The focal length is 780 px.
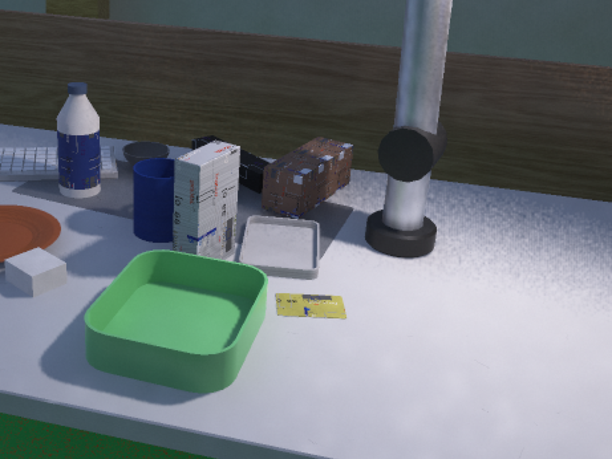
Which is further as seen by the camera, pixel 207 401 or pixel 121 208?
pixel 121 208

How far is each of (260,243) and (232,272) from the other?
0.16 metres

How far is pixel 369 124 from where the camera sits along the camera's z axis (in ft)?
5.32

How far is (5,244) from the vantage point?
106.2 centimetres

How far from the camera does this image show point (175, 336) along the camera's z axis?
90.6cm

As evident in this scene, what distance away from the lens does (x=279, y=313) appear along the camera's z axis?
0.98 m

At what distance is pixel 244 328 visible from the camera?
85.5 centimetres

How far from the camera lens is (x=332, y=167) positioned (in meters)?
1.30

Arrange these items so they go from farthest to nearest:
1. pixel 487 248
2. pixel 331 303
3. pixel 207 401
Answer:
pixel 487 248, pixel 331 303, pixel 207 401

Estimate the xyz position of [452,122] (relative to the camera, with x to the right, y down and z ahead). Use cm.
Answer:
(29.0, -21.4, 159.7)

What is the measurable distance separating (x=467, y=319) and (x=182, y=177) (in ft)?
1.31

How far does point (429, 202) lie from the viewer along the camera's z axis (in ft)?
4.41

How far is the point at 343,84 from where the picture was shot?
159.5 cm

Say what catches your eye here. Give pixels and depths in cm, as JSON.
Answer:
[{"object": "tray", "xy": [177, 317], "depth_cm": 94.2}, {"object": "box", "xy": [306, 177], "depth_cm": 121.6}, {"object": "block", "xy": [36, 272], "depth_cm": 95.1}]

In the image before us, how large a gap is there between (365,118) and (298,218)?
0.46m

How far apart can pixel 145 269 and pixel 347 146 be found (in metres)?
0.49

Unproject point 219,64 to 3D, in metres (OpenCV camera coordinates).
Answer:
(-0.180, -0.345, 1.613)

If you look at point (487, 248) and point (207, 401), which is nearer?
point (207, 401)
